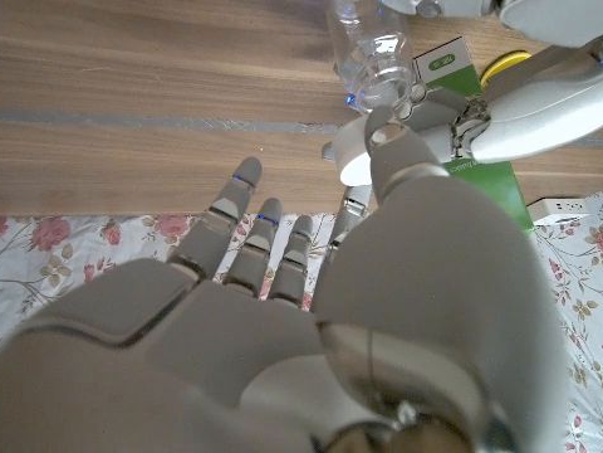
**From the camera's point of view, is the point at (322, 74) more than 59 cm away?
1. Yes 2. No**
2. No

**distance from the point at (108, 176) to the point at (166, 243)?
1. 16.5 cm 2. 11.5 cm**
1. 16.5 cm

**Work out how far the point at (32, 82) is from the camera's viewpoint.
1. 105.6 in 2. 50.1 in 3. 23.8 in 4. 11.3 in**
4. 11.3 in

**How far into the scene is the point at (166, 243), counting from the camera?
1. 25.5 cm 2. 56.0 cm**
2. 56.0 cm

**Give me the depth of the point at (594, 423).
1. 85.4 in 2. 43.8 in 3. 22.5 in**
3. 22.5 in

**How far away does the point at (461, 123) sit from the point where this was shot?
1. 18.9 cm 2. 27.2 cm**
1. 18.9 cm

